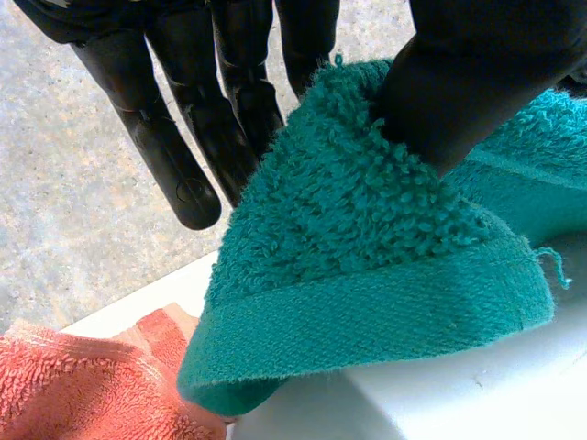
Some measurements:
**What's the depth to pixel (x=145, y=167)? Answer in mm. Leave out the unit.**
594

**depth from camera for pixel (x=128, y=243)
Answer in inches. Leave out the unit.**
23.6

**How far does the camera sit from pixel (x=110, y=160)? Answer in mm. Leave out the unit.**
575

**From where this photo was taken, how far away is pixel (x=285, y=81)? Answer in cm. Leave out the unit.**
65.8

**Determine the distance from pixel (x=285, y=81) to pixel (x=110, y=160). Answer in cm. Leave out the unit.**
33.3

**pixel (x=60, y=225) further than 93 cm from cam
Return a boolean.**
False

